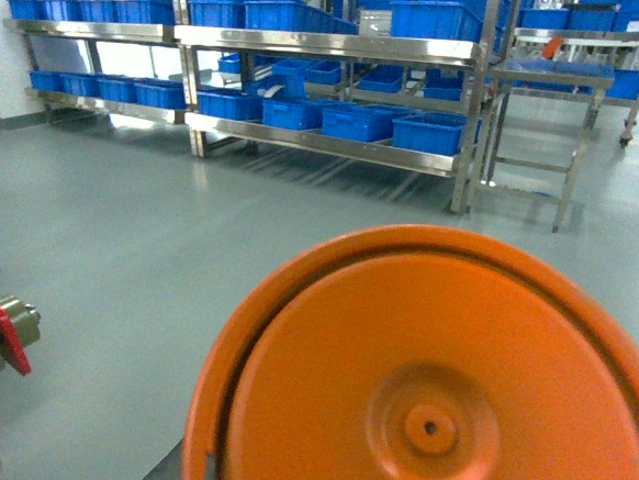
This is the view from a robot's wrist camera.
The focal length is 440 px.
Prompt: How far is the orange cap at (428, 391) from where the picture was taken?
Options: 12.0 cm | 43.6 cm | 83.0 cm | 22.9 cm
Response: 12.0 cm

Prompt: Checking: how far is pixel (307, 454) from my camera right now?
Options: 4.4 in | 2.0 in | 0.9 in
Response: 4.4 in

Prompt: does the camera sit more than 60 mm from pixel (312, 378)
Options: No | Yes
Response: Yes

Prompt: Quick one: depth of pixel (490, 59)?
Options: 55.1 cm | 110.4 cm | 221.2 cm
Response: 221.2 cm

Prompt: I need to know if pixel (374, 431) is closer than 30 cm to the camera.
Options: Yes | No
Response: Yes

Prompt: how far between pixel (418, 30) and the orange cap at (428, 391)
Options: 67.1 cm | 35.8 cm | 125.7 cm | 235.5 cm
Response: 235.5 cm

